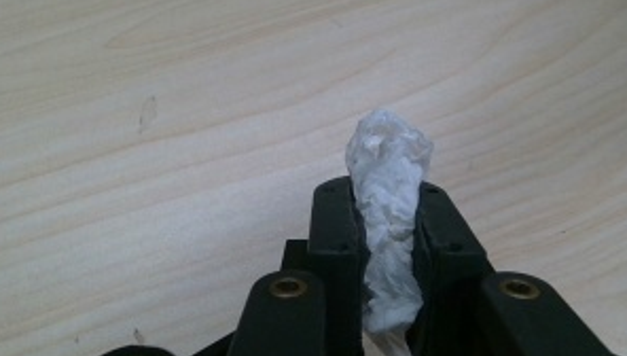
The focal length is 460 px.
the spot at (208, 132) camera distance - 0.173 m.
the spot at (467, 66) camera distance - 0.183 m.
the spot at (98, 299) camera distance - 0.147 m.
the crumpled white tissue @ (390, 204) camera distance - 0.097 m.
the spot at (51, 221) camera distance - 0.159 m.
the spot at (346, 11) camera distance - 0.197 m.
